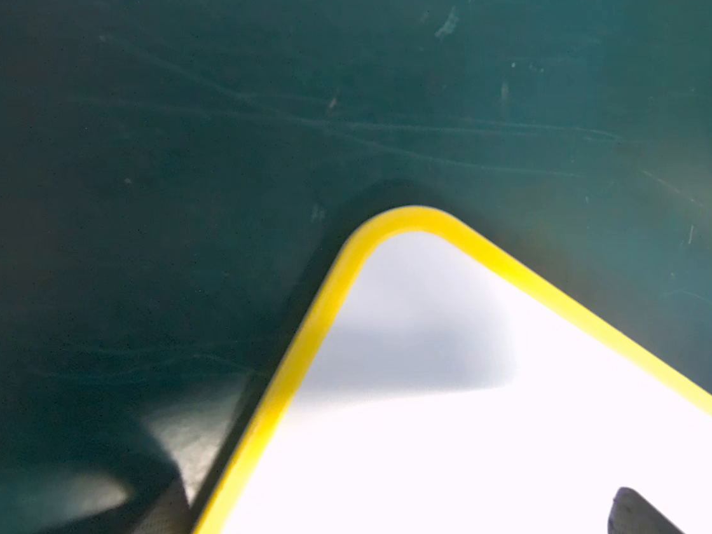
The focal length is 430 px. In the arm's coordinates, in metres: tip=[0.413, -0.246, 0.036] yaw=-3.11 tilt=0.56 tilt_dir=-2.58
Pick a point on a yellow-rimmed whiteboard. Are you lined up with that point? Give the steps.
Yellow-rimmed whiteboard: at (461, 416)
Going straight down, the gripper lands at: (367, 449)
Offset right in the picture ≈ 0.028 m
Offset up in the picture ≈ 0.001 m
Picture right, in the arm's axes = (cos(yaw), sin(yaw)) = (cos(-3.11), sin(-3.11)) = (-1.000, -0.032)
Picture up, in the arm's axes = (-sin(yaw), cos(yaw)) = (0.032, -1.000)
Move = offset right · picture right + offset up · picture up = 0.028 · (-1.000, -0.032) + 0.001 · (0.032, -1.000) = (-0.028, -0.002) m
New position = tip + move = (0.413, -0.246) + (-0.028, -0.002) = (0.385, -0.248) m
Length of the move = √((-0.028)² + (-0.002)²) = 0.028 m
Lined up (within 0.02 m)? 0.028 ≥ 0.02, so no
